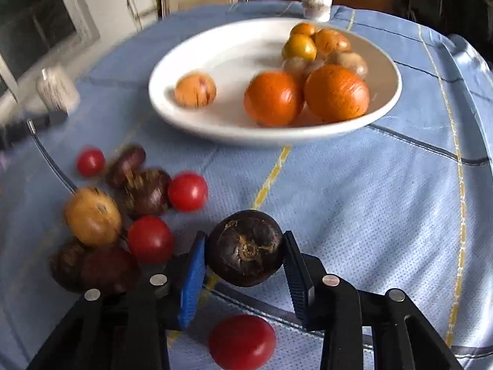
Query: In image coordinates, is the yellow-brown fruit near column 93, row 216 located right or left of the dark brown round fruit near column 244, row 247?
a: left
b: right
Result: a: left
Query: In this gripper camera view, is the dark brown round fruit near column 244, row 247 narrow enough to fit between fingers that open to 16 mm?
a: No
b: Yes
Result: a: No
